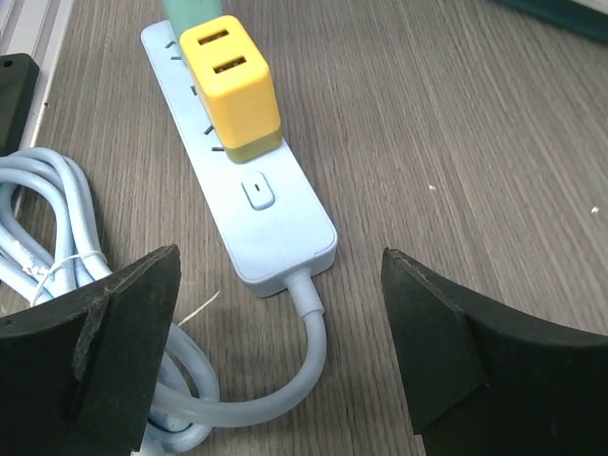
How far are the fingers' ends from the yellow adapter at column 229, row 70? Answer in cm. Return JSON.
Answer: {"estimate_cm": 7.1}
